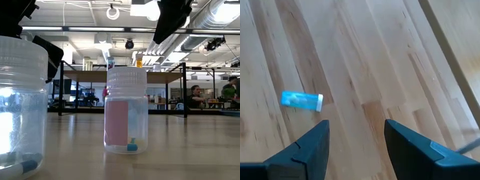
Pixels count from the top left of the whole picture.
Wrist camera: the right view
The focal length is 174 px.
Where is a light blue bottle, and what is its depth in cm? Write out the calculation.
Position in the image: (301, 100)
Endpoints: (281, 96), (322, 103)
Size in the image = sqrt((322 - 281)^2 + (103 - 96)^2) = 42 px
Actual size: about 6.4 cm
Distance from the camera = focal length * actual size / size in the image = 174 * 6.4 / 42 = 26.5 cm
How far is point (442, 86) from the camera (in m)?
0.35
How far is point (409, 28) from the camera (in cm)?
36.6
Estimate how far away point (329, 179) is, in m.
0.27
